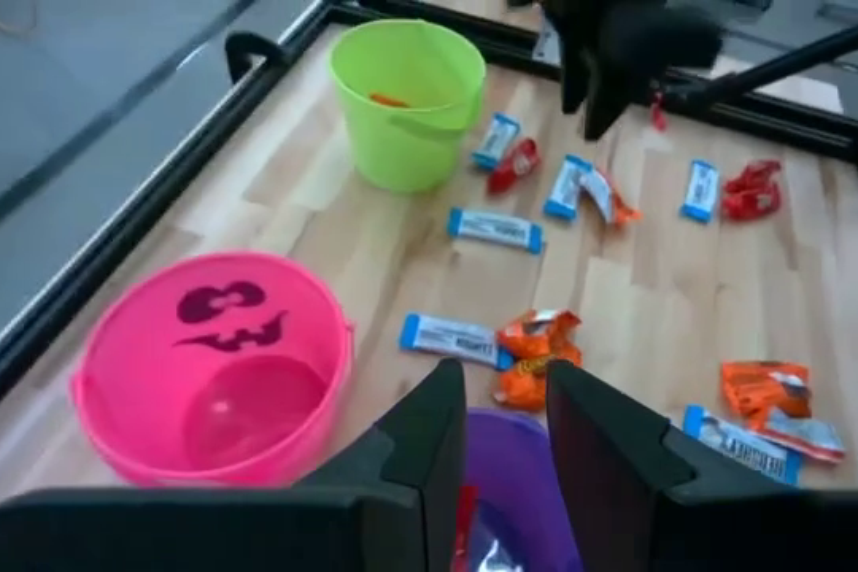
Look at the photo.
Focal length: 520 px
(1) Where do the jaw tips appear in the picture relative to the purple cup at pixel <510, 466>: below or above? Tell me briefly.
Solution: The jaw tips appear above the purple cup at pixel <510, 466> in the picture.
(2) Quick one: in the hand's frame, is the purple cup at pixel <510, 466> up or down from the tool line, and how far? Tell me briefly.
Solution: Move the gripper 16.0cm down.
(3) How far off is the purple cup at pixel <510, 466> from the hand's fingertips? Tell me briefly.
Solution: About 23.5cm.
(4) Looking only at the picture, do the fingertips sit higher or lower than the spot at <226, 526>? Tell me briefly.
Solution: In the picture, the fingertips appear higher than the spot at <226, 526>.
